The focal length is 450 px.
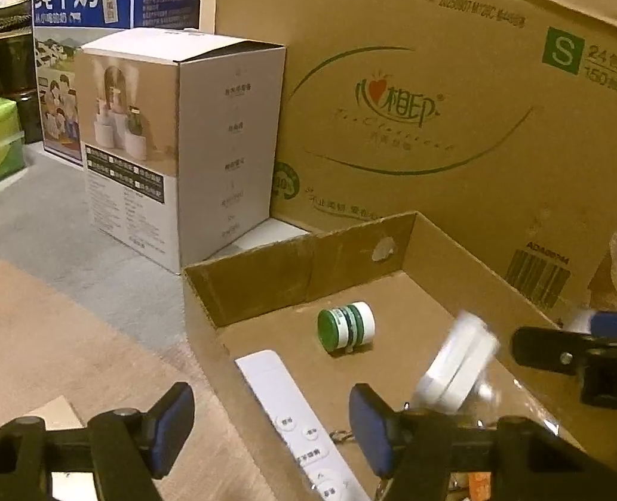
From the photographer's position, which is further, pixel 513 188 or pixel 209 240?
pixel 209 240

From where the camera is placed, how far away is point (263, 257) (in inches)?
12.13

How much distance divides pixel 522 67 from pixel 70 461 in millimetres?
344

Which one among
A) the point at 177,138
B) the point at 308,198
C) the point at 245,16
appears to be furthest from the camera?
the point at 308,198

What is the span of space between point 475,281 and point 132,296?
27.6cm

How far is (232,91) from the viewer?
32.9cm

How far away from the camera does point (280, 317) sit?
13.39 inches

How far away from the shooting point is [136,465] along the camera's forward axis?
2.83 inches

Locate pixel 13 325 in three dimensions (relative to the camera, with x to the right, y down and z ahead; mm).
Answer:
(-229, 55, 288)

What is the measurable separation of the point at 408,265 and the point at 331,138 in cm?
13.4

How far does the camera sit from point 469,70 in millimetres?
303

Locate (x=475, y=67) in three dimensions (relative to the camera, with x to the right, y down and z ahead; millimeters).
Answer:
(127, -138, 300)

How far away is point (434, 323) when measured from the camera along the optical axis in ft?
1.174

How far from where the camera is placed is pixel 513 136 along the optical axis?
12.20 inches

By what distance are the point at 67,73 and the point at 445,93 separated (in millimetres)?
418

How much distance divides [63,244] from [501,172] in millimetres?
393

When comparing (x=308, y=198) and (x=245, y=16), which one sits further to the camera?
(x=308, y=198)

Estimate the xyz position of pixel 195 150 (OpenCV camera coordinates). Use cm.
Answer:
(-8.4, -7.6, 32.0)

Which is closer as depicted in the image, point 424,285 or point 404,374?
point 404,374

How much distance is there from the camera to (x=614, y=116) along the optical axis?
0.854 ft

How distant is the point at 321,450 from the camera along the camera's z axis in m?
0.233

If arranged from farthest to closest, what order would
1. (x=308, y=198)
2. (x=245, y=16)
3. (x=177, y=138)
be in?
(x=308, y=198)
(x=245, y=16)
(x=177, y=138)

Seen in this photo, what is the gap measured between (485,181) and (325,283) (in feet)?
0.511
